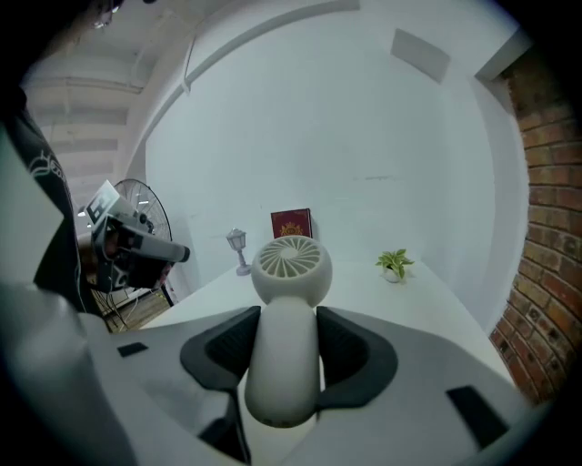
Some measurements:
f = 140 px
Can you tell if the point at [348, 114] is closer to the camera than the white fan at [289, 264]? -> No.
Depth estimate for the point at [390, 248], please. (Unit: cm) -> ~44.1 centimeters.
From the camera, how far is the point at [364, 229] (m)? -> ~0.465 meters.
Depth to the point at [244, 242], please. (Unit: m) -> ~0.527 meters.
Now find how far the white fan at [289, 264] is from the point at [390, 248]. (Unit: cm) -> ~49.6 centimeters.
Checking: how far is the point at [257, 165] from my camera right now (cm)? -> ~55.3 centimeters.
